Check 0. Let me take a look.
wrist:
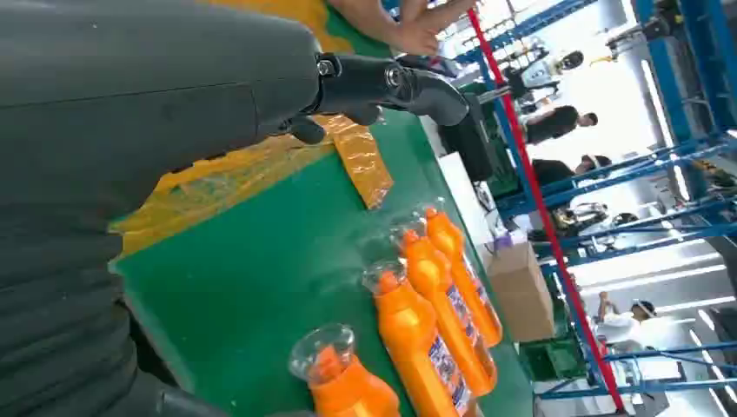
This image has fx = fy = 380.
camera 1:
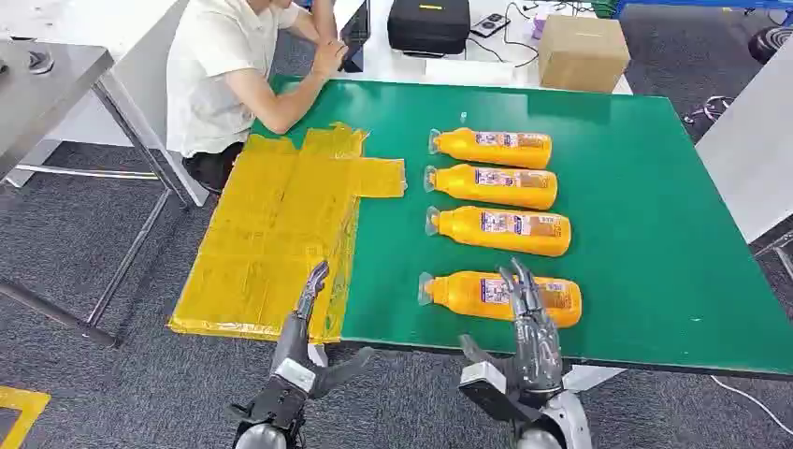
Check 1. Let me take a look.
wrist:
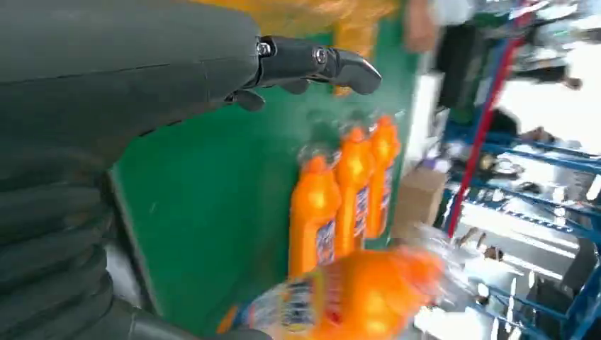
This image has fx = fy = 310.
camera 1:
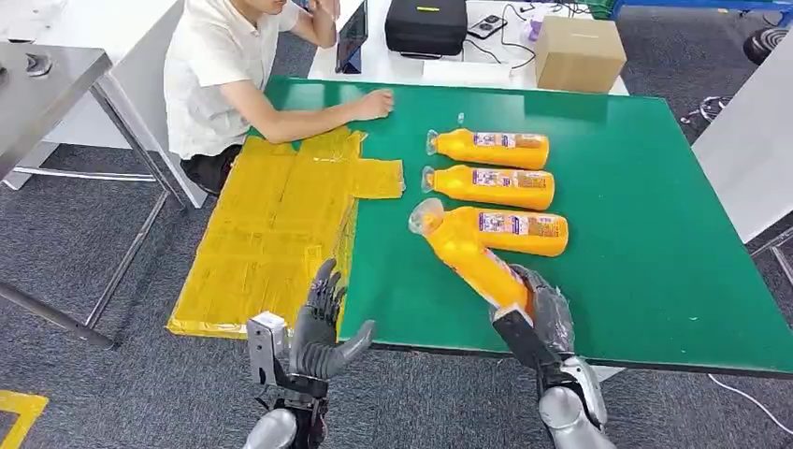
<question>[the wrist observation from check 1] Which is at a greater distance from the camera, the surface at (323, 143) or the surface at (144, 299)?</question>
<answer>the surface at (323, 143)</answer>
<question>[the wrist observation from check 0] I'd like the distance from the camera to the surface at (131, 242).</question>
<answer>25.0cm</answer>
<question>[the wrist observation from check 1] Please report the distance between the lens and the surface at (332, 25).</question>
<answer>41.0cm</answer>
